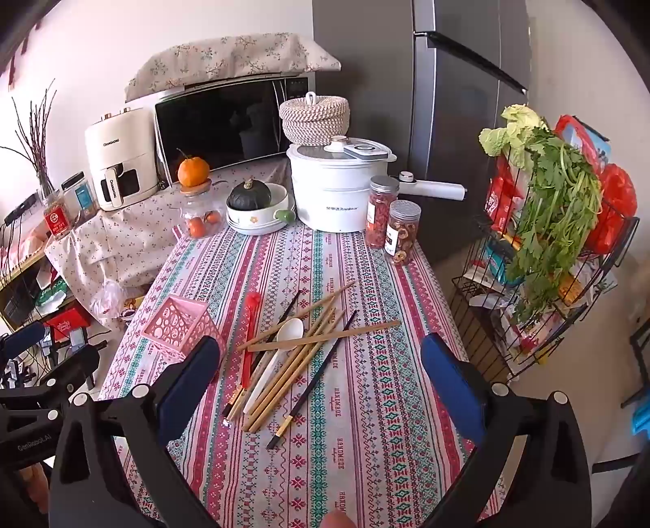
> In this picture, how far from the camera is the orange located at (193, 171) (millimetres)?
Somewhere near 503mm.
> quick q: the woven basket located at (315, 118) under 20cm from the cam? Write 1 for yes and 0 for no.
0
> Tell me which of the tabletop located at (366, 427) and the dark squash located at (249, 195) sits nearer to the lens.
Looks like the tabletop.
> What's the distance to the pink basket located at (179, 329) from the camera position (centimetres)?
The pink basket located at (179, 329) sits about 32.5cm away.
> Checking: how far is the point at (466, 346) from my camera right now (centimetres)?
The point at (466, 346) sits about 54.7cm away.
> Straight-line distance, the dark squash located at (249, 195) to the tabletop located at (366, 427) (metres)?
About 0.504m.
